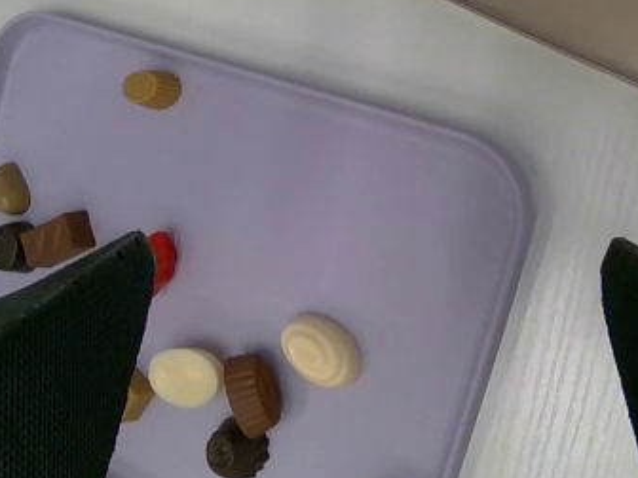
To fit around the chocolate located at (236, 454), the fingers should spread 27 millimeters.
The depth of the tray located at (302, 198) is 339 millimeters.
